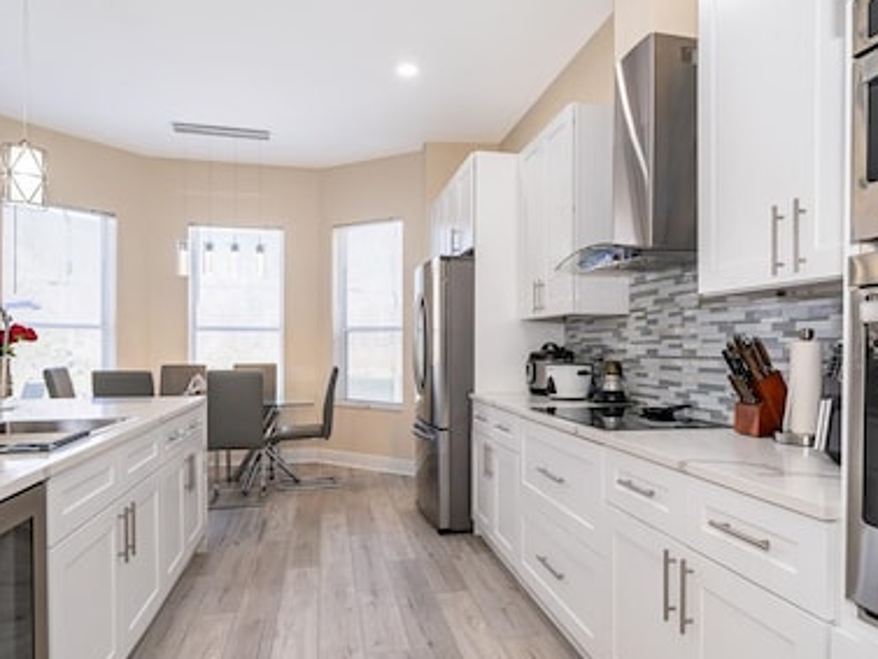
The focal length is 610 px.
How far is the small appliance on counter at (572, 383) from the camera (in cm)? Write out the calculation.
Opposite edges: (547, 381), (592, 381)
True size ~ 24.6 cm
Apparent size = 592 - 547 = 45 px
Distance from the camera = focal length * true size / apparent size = 610 * 24.6 / 45 = 333.5 cm
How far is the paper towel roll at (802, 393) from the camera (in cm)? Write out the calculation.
Opposite edges: (808, 328), (803, 443)
True size ~ 32.1 cm
Apparent size = sqrt((808 - 803)**2 + (443 - 328)**2) = 115 px
Distance from the camera = focal length * true size / apparent size = 610 * 32.1 / 115 = 170.3 cm
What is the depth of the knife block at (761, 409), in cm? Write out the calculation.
Opposite edges: (768, 373), (767, 437)
True size ~ 20.1 cm
Apparent size = sqrt((768 - 767)**2 + (437 - 373)**2) = 64 px
Distance from the camera = focal length * true size / apparent size = 610 * 20.1 / 64 = 191.6 cm
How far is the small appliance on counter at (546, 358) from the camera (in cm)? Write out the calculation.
Opposite edges: (566, 346), (530, 391)
True size ~ 35.5 cm
Apparent size = sqrt((566 - 530)**2 + (391 - 346)**2) = 58 px
Distance from the camera = focal length * true size / apparent size = 610 * 35.5 / 58 = 373.4 cm
